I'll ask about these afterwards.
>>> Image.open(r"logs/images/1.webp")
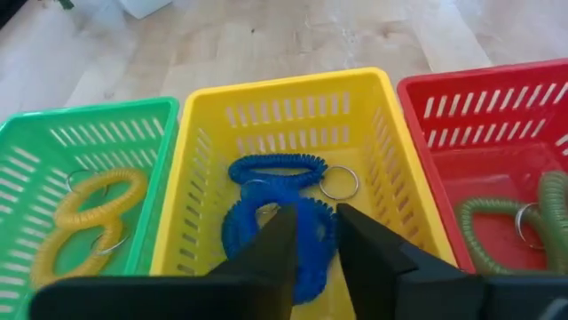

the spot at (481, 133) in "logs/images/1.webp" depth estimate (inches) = 6.9
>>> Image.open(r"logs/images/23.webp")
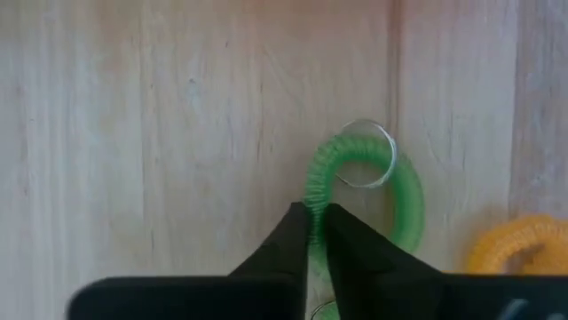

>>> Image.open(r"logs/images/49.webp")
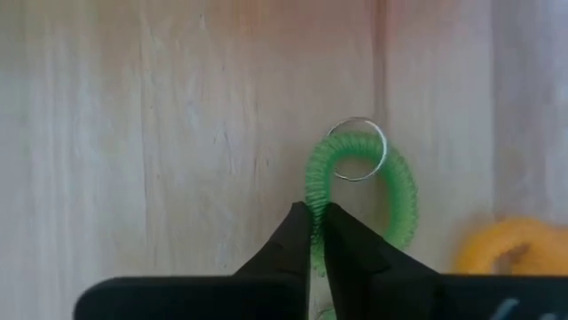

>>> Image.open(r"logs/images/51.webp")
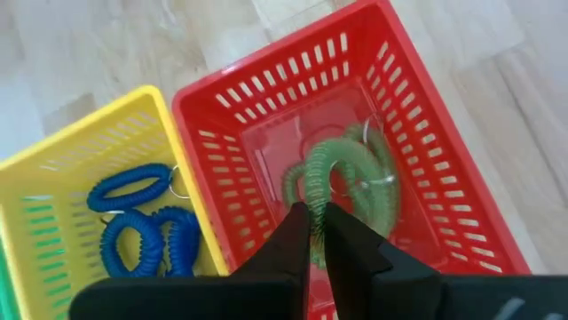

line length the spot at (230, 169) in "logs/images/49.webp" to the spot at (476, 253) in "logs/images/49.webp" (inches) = 4.1
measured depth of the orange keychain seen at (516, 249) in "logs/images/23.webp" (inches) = 3.8
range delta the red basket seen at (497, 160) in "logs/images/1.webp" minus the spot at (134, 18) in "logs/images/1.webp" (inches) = -6.3
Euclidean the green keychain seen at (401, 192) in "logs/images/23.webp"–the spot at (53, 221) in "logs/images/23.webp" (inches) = 4.9
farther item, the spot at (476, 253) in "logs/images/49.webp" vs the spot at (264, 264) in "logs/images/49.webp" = spot at (476, 253) in "logs/images/49.webp"
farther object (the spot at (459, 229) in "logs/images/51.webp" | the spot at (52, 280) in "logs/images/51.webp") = spot at (52, 280) in "logs/images/51.webp"
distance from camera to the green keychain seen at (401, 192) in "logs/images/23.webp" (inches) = 3.8
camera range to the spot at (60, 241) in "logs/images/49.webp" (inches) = 4.7
